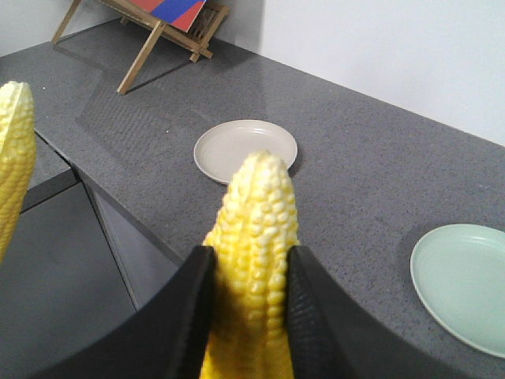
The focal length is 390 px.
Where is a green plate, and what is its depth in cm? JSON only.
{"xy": [458, 260], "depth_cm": 56.5}
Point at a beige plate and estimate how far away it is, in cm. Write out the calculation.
Position in the image: (222, 150)
Edges: (195, 161), (292, 135)
Span in pixels = √((292 - 195)² + (161 - 135)²) = 100 px
Actual span ≈ 20.3 cm
Distance = focal length × actual span / span in pixels = 390 × 20.3 / 100 = 79.2 cm
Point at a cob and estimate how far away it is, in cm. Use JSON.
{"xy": [251, 237], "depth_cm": 11.1}
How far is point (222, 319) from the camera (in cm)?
11.2
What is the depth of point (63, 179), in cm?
79.4
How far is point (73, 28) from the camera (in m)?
1.277
